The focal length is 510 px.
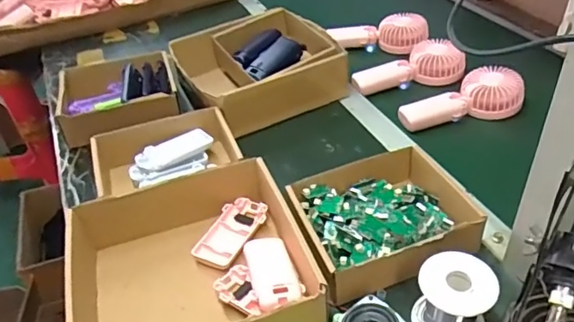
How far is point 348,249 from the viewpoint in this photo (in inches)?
19.78

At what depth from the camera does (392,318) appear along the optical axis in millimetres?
429

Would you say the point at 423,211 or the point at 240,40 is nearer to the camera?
the point at 423,211

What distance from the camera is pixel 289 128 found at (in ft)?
2.34

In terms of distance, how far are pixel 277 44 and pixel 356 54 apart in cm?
22.0

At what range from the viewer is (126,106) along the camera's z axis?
70.8 cm

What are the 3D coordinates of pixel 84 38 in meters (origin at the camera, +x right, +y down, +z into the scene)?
(-0.373, -0.226, 0.972)

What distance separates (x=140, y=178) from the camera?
63.7cm

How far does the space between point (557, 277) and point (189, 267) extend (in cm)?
36.2

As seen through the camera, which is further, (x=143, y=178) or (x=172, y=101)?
(x=172, y=101)

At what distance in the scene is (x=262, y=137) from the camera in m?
0.70

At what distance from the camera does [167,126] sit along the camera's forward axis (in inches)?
26.55

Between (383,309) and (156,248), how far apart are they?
0.850 feet

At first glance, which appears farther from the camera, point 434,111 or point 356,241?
point 434,111

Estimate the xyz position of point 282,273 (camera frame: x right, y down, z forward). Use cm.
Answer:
(-0.4, 11.0, 49.1)

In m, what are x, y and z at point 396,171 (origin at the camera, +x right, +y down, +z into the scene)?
(0.128, 0.012, 0.584)

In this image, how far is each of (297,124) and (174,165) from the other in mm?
184

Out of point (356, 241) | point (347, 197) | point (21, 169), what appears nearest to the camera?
point (356, 241)

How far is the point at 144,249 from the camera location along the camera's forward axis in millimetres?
557

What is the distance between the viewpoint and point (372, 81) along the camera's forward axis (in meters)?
0.78

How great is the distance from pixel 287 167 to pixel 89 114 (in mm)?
281

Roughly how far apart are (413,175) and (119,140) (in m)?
0.37

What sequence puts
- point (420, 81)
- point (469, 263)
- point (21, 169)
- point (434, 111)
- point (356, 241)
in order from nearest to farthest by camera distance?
point (469, 263) < point (356, 241) < point (434, 111) < point (420, 81) < point (21, 169)
